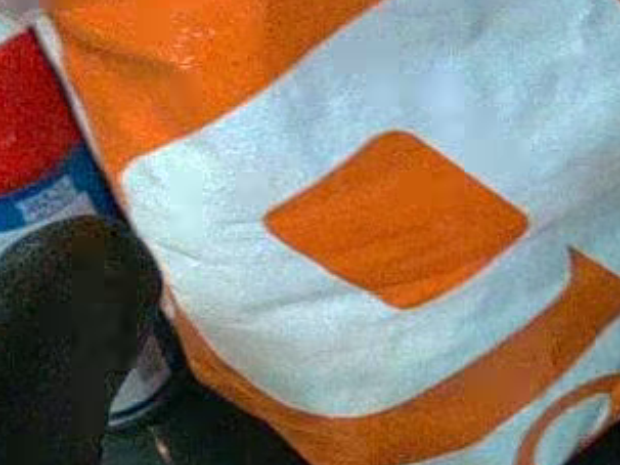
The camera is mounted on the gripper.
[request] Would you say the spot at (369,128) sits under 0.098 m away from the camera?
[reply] no
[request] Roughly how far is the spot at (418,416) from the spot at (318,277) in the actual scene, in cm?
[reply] about 7 cm
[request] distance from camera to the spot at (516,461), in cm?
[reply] about 32 cm
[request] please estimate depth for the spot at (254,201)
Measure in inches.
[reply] about 10 in
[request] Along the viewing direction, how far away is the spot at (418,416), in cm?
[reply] about 30 cm
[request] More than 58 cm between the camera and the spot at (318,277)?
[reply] no
